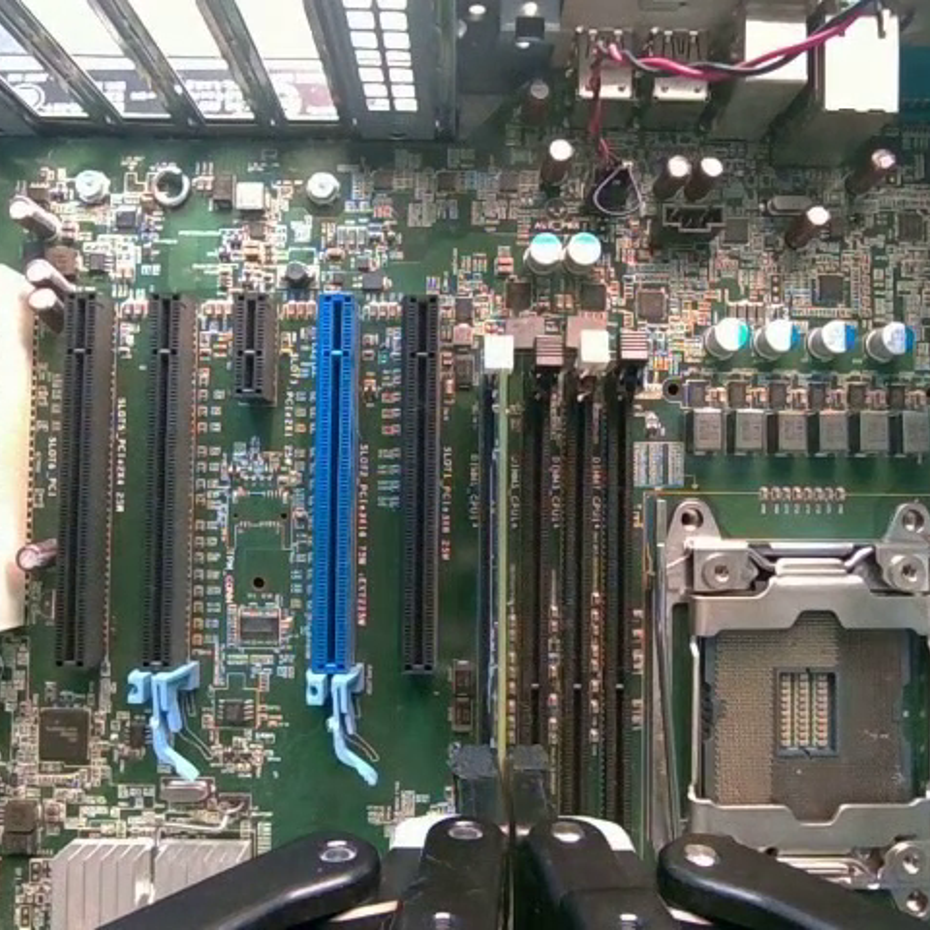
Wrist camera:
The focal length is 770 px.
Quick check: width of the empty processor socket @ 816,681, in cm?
That'd be about 4.7 cm.
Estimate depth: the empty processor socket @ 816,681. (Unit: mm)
Approximately 188 mm.
